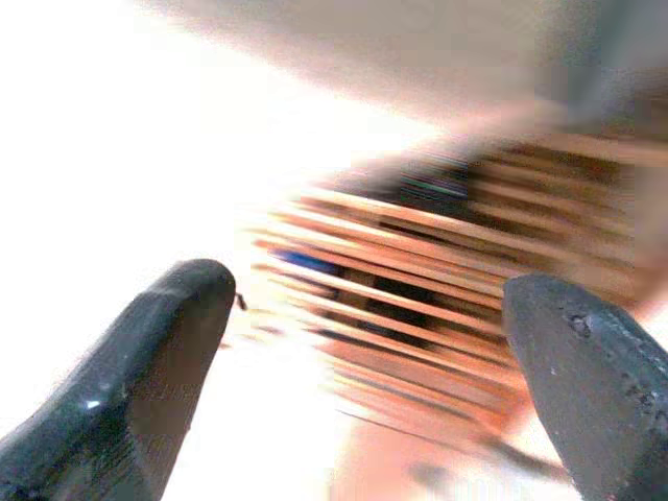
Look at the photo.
The camera is separated from pixel <534, 371> by 9 cm.
The distance from pixel <567, 316> to pixel <534, 371> is 2 cm.
Of the two, pixel <371, 409> and pixel <171, 340>, the one nearest the camera is pixel <171, 340>.
